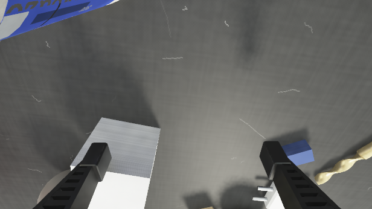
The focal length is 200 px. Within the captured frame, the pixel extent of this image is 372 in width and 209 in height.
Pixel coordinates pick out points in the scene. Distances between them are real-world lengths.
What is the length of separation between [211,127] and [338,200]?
0.19 meters

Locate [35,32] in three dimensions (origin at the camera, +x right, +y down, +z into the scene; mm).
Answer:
(-101, -49, 133)

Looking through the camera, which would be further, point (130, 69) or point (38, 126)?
point (38, 126)

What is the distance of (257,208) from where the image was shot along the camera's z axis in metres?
0.24

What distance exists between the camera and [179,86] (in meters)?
0.15

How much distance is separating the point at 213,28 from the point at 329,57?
0.09m

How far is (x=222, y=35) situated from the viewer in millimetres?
130

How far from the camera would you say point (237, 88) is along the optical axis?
0.15 meters

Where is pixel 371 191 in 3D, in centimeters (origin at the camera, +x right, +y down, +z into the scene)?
(20.9, 9.8, 21.7)

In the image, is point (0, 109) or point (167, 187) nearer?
point (0, 109)

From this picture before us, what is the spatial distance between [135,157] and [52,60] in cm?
9.3

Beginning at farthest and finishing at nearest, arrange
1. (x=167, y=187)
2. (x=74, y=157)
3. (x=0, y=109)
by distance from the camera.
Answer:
(x=167, y=187) → (x=74, y=157) → (x=0, y=109)

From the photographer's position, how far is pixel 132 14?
0.12 m

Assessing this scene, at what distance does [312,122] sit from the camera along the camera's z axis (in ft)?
0.55

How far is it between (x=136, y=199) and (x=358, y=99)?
0.19m

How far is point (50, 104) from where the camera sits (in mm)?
166

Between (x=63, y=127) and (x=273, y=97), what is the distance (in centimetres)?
18.5

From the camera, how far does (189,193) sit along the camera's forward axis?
9.00 inches

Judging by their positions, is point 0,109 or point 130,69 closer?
point 130,69

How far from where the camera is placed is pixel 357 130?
170 millimetres

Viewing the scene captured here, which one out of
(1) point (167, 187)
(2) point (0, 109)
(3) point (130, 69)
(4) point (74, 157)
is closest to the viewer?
(3) point (130, 69)

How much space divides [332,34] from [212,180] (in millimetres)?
170

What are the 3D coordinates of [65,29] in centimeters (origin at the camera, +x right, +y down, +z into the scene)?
(-8.0, -5.0, 13.1)
